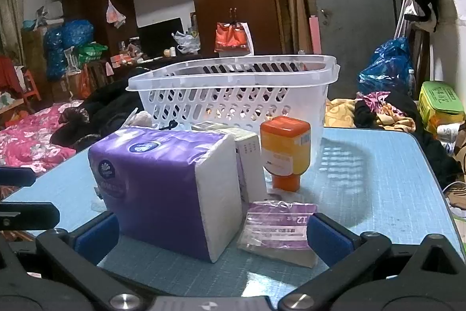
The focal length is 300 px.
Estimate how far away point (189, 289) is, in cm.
21.6
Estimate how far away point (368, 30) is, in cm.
231.9
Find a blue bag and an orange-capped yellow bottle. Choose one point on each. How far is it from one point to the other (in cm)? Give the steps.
Blue bag: at (390, 70), depth ≈ 139.5 cm
Orange-capped yellow bottle: at (284, 136), depth ≈ 29.3 cm
Difference in the image plane ≈ 99.0 cm
Depth difference = 139.5 − 29.3 = 110.2 cm
Straight-line distance = √(difference in the image plane² + depth difference²) = √(99.0² + 110.2²) = 148.1 cm
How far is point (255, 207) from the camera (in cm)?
24.3
